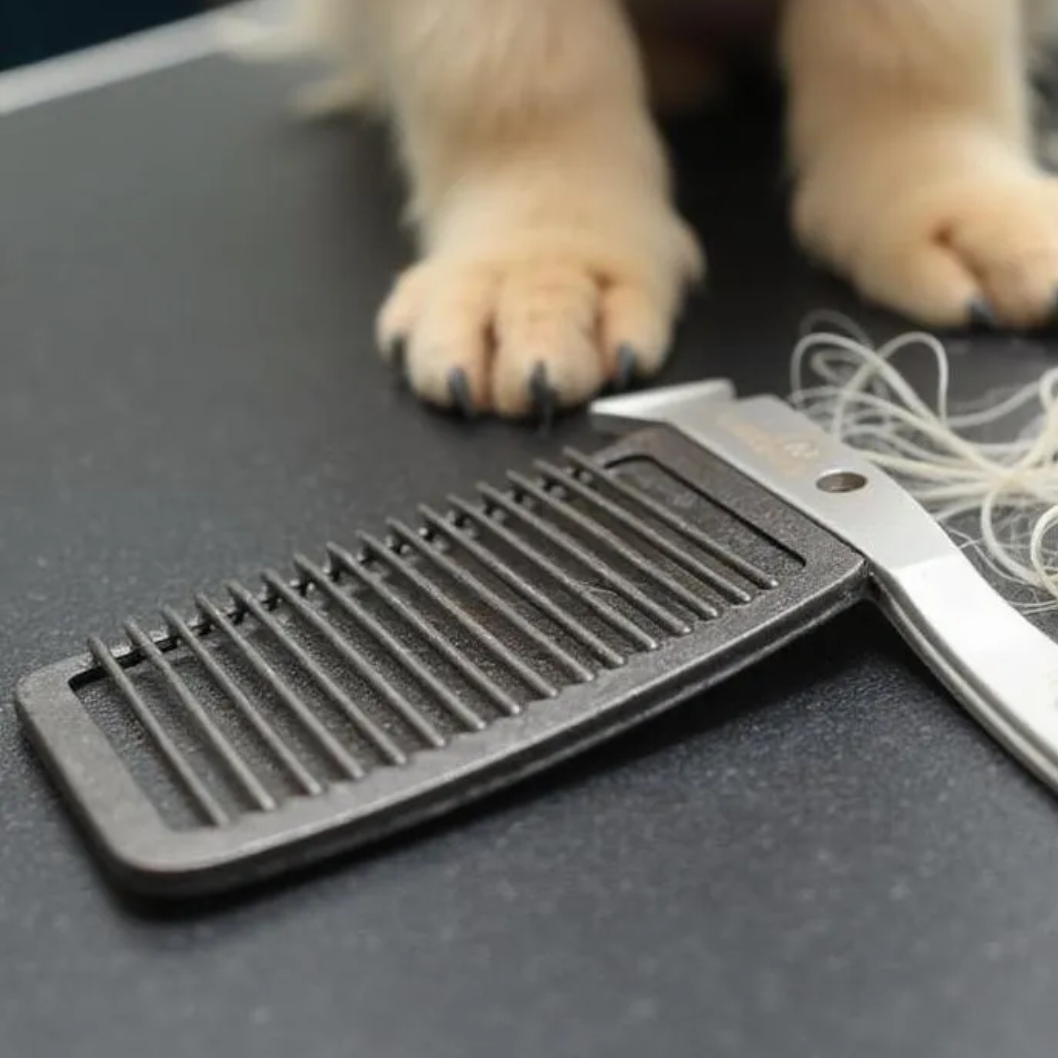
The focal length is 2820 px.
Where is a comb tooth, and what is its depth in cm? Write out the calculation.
Pixel: (672, 521)
Edge pixels: (565, 451), (776, 585)
Span in the image = √((776 - 565)² + (585 - 451)²) = 250 px
Physical span ≈ 3.6 cm
Depth = focal length × physical span / span in the image = 2820 × 3.6 / 250 = 40.6 cm
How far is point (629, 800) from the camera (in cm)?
35.8
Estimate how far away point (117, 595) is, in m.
0.411
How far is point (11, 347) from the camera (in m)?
0.507
